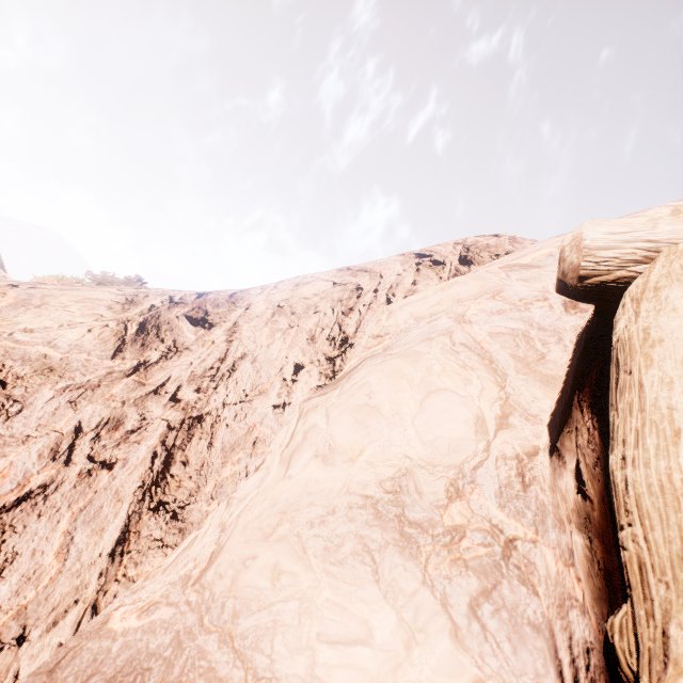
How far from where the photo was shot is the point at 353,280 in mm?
3652

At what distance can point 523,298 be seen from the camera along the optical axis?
5.34 ft

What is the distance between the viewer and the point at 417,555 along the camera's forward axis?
73 cm

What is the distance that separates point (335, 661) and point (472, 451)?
1.85 feet

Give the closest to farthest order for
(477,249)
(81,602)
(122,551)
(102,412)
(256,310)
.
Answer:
1. (81,602)
2. (122,551)
3. (102,412)
4. (256,310)
5. (477,249)

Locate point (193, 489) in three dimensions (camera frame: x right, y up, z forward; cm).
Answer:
(-78, -78, 180)

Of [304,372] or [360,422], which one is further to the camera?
[304,372]

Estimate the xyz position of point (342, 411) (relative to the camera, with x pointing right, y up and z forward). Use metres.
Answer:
(0.00, -0.23, 1.12)

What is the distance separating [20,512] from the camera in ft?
4.70

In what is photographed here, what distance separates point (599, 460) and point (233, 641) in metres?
1.66

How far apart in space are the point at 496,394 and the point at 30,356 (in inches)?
95.8

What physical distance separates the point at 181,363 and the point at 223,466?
0.92 metres

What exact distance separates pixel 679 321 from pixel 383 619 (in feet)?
3.82

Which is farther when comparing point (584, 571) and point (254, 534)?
point (584, 571)

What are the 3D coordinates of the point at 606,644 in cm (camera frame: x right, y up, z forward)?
(64, -73, 83)

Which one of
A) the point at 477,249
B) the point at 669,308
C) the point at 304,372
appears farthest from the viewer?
the point at 477,249

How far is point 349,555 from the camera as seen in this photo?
74cm

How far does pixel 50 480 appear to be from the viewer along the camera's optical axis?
1.56 metres

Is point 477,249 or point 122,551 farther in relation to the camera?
point 477,249

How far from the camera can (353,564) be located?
2.38 feet

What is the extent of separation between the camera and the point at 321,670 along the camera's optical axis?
58cm

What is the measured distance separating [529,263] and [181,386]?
2328 mm

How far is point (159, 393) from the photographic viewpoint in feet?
7.20
